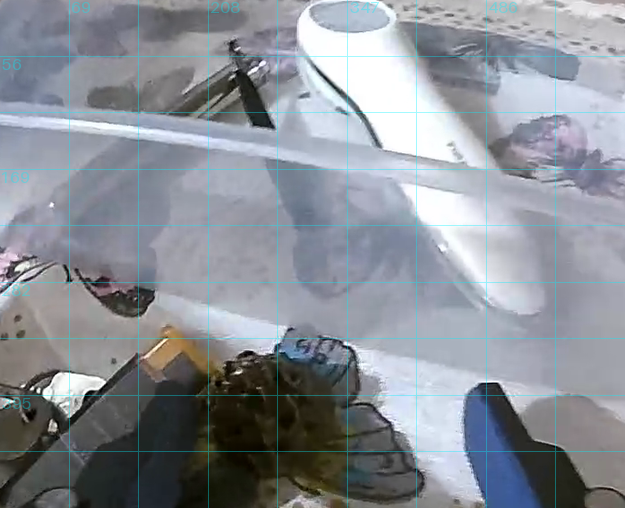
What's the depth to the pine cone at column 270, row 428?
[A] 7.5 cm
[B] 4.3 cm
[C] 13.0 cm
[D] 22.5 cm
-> [C] 13.0 cm
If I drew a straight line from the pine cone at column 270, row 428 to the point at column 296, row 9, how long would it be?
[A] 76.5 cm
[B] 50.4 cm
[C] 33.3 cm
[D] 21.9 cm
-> [D] 21.9 cm
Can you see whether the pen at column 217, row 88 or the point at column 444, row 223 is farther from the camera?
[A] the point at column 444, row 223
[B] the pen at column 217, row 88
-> [B] the pen at column 217, row 88
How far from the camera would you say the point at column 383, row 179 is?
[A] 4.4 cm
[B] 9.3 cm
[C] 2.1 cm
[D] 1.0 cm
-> [B] 9.3 cm
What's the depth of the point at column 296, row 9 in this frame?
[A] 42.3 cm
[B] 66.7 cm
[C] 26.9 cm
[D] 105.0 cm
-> [C] 26.9 cm
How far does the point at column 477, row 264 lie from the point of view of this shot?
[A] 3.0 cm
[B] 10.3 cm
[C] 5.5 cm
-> [B] 10.3 cm
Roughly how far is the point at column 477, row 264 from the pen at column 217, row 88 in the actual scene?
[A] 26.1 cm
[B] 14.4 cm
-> [B] 14.4 cm
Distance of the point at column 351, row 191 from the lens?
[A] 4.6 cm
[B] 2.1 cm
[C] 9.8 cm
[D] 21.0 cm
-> [C] 9.8 cm
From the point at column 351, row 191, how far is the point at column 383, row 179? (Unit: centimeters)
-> 0.8 cm.
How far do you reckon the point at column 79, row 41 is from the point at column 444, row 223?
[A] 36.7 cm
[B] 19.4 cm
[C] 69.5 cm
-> [B] 19.4 cm
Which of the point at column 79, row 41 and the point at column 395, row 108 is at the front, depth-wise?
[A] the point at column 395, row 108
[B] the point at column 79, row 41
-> [A] the point at column 395, row 108
